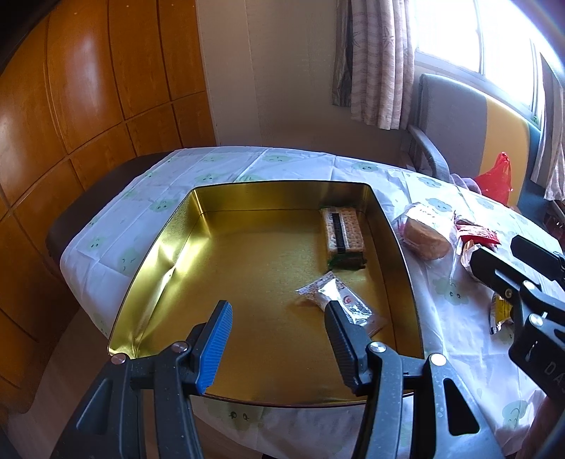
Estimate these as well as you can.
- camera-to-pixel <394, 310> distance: 19.3 cm.
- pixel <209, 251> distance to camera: 29.4 cm.
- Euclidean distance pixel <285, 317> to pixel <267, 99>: 151.1 cm.
